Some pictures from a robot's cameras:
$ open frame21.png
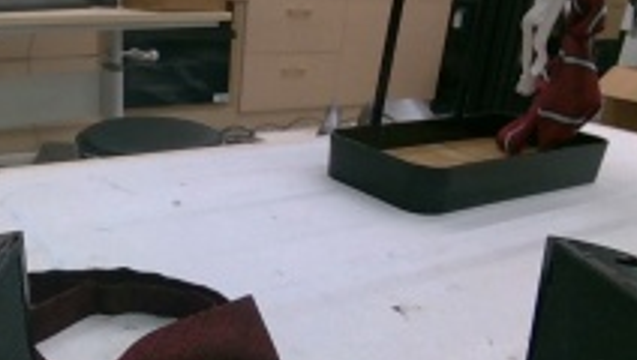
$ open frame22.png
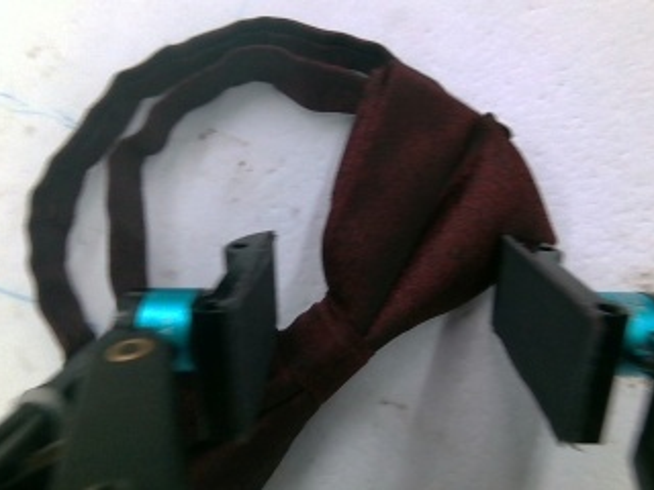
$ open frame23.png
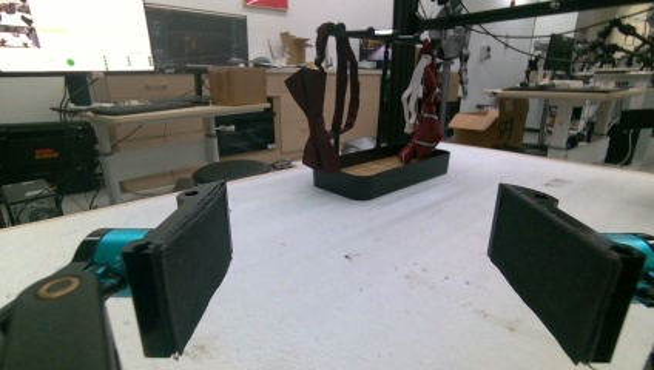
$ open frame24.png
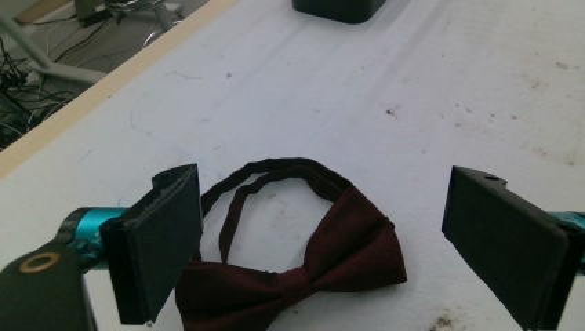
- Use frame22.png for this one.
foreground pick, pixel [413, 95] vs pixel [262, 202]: pixel [413, 95]
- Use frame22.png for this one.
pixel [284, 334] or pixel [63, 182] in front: pixel [284, 334]
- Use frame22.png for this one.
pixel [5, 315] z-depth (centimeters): 13.2
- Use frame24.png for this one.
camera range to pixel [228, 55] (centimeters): 30.8
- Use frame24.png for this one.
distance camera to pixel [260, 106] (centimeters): 26.1
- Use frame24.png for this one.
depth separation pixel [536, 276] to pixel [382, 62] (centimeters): 20.7
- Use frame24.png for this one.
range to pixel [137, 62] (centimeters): 36.0
